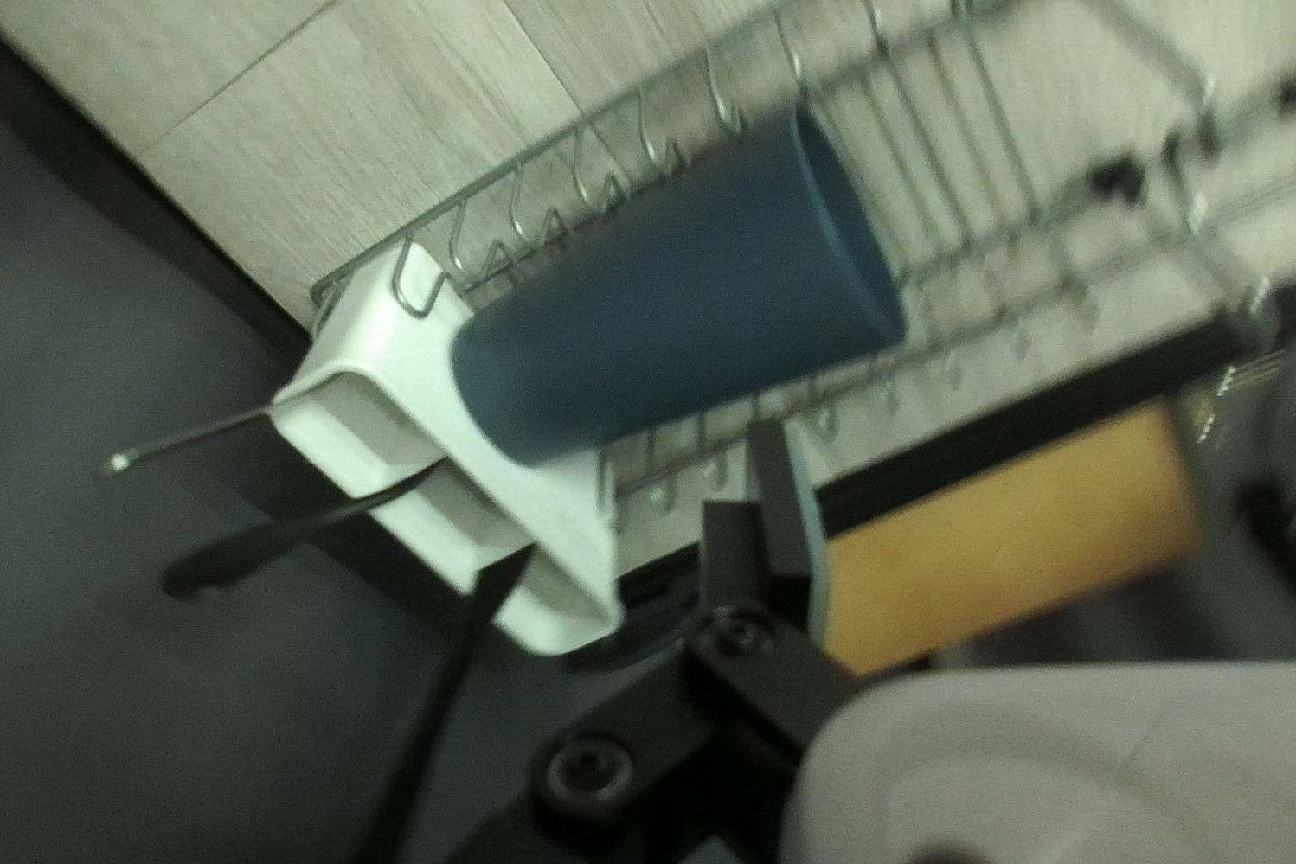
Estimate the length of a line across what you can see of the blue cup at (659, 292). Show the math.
Real size ~ 7.5 cm
Edges: (627, 203), (703, 409)
Apparent size = sqrt((703 - 627)**2 + (409 - 203)**2) = 220 px
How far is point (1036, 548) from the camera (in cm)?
50.2
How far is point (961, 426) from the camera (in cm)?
44.2
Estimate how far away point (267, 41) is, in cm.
33.0
